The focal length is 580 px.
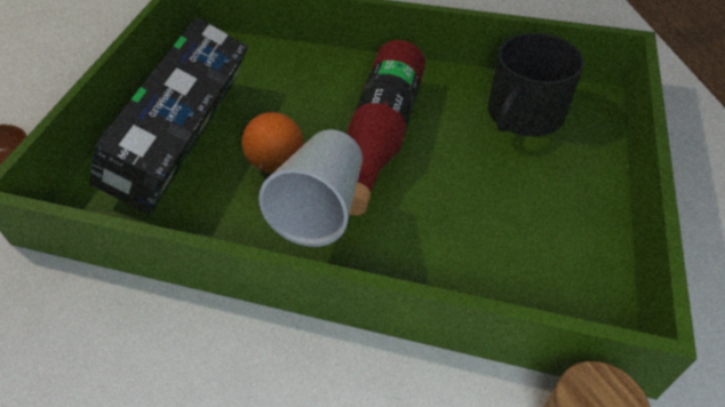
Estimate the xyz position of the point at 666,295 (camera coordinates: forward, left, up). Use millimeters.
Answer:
(453, -233, -70)

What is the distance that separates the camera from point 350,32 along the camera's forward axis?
2.426ft

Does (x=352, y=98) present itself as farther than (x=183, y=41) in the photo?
Yes

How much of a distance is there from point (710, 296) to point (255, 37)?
60.8cm

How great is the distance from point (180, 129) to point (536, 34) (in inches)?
15.86

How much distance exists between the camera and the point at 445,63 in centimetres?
73.6

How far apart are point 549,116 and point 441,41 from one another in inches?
6.84

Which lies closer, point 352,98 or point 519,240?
point 519,240

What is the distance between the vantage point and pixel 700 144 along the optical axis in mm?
643

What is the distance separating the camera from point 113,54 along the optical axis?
0.642m

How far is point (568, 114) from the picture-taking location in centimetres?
67.2

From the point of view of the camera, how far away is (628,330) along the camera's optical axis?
0.421 meters

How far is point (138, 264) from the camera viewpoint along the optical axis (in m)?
0.523

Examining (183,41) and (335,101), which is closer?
(183,41)

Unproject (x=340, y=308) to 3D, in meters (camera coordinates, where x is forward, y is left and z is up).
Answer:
(0.486, 0.019, -0.088)

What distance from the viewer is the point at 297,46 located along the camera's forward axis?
0.764 meters

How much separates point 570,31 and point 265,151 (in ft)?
1.241
